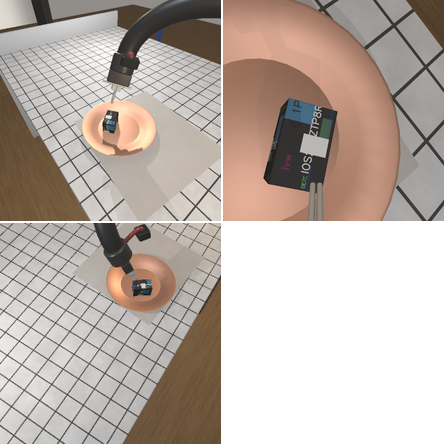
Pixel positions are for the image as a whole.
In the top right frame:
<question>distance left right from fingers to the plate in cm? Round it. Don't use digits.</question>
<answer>Six centimetres to the left</answer>
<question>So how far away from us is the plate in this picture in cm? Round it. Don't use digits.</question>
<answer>Twenty-two centimetres</answer>
